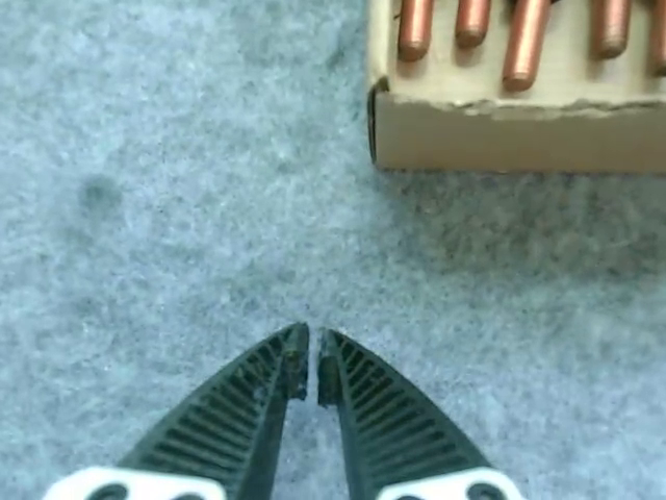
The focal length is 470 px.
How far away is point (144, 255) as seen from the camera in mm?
146

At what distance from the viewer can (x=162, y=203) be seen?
0.149 metres

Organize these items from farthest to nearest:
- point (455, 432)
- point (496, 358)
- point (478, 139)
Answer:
point (496, 358) > point (478, 139) > point (455, 432)

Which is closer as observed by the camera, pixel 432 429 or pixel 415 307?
pixel 432 429

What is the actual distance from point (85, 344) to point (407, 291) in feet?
0.324

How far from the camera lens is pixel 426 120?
0.331ft

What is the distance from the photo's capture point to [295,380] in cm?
11.3

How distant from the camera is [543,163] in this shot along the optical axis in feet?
0.426

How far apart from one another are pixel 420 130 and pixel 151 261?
92 mm

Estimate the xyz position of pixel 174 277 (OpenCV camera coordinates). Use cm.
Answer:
(-5.3, 0.8, 14.5)

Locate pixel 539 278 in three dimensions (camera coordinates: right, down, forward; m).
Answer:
(0.057, 0.008, 0.138)

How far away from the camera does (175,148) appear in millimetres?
151

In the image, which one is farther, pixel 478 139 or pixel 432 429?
pixel 478 139

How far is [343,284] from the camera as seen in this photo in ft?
0.462

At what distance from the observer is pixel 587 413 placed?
0.434 feet

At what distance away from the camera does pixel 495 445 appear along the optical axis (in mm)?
132

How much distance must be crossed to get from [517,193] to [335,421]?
0.086 metres

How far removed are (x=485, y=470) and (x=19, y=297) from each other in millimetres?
144

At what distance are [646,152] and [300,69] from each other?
0.335ft

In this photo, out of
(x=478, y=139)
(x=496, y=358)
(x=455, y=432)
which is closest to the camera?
(x=455, y=432)

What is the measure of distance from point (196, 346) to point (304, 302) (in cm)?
3.5

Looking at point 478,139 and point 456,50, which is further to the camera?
point 456,50

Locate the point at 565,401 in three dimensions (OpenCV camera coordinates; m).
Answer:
(0.062, 0.042, 0.133)
